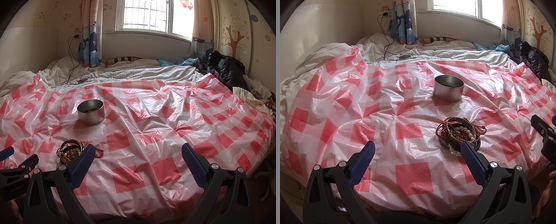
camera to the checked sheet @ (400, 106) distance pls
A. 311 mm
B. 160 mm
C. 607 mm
A
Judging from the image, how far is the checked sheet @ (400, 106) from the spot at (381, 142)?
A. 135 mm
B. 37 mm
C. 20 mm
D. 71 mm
A
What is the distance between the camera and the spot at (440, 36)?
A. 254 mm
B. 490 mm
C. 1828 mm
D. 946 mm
D
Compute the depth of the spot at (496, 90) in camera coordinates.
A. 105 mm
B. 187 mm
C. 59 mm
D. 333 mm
D
